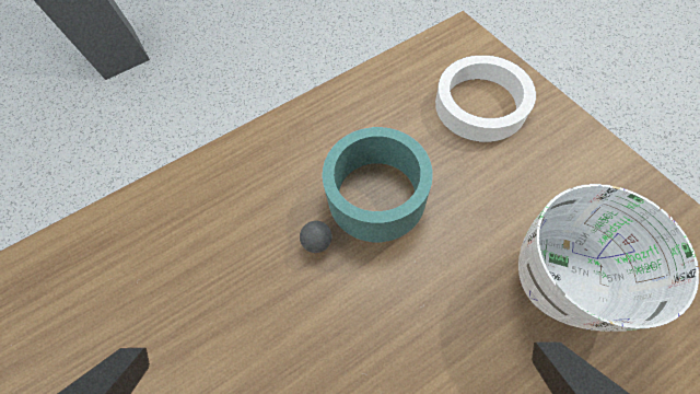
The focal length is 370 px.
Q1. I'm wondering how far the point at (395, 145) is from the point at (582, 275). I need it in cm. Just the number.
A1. 19.6

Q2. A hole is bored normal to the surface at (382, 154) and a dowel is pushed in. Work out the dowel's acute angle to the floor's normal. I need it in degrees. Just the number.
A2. 90

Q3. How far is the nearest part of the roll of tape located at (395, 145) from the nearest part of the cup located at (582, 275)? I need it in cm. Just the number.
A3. 8.2

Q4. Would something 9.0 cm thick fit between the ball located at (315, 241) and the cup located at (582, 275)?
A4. yes

